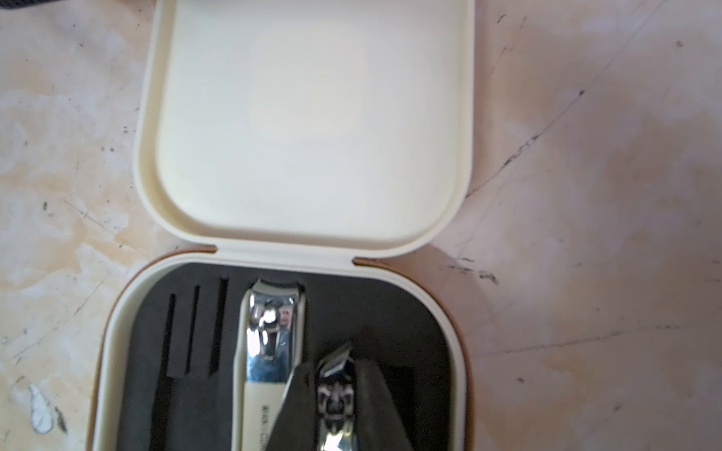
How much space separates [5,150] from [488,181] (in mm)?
181

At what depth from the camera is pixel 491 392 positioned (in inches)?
4.52

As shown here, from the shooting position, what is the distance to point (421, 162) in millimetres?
116

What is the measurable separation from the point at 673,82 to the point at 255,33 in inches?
5.65

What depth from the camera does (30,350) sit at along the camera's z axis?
0.373 feet

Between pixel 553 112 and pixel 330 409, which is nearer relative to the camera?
pixel 330 409

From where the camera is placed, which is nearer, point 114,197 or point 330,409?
point 330,409

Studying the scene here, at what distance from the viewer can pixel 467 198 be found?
0.384 ft

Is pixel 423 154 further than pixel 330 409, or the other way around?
pixel 423 154

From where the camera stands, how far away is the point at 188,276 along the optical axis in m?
0.104

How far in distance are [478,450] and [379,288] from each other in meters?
0.058

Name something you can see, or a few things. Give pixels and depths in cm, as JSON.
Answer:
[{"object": "larger clipper", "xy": [272, 333], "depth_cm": 9.8}, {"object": "black tray", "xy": [343, 302], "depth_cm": 10.2}, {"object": "small clipper", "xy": [336, 403], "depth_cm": 9.4}]

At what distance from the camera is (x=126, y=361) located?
0.343ft

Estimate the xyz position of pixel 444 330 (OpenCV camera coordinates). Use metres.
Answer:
(0.024, 0.028, 0.102)

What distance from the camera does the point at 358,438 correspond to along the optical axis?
0.083 metres

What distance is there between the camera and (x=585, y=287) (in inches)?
4.59

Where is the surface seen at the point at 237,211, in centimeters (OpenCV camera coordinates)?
(-4.3, -0.5, 11.3)

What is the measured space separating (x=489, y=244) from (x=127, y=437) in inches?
4.99
